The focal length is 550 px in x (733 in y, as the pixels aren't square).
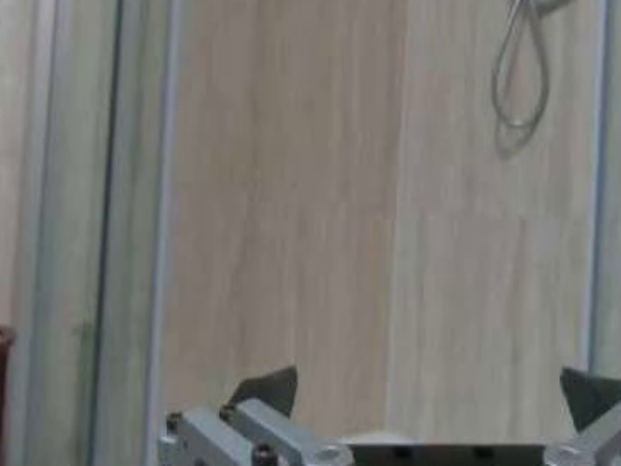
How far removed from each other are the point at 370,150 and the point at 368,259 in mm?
211

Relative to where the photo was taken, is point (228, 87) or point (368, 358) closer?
point (228, 87)

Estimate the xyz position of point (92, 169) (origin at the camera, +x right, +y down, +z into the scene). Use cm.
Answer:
(-28.2, -6.5, 79.5)

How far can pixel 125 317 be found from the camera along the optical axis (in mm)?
711

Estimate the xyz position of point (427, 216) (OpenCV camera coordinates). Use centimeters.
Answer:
(29.9, -3.0, 138.2)

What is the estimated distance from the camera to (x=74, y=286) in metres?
0.843

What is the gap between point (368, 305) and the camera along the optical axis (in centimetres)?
144.4

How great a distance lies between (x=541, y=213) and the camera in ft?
3.705

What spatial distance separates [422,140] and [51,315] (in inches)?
34.20

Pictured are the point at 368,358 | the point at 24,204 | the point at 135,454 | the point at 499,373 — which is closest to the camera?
the point at 135,454

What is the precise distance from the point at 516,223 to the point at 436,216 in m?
0.232

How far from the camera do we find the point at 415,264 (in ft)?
4.606

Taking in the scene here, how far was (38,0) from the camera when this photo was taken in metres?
1.010

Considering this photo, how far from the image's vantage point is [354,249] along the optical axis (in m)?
1.415

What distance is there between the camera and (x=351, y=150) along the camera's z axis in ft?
4.605

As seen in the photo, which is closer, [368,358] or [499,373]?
[499,373]

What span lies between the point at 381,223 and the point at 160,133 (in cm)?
85.9

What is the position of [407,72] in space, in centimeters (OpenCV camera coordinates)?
(26.2, -32.3, 146.6)

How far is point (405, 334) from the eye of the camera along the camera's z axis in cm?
141.7

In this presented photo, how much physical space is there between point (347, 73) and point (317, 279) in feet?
1.279

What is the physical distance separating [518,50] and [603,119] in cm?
68.5

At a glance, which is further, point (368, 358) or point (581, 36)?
point (368, 358)

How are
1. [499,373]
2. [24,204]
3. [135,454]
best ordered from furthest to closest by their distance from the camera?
[499,373] > [24,204] > [135,454]
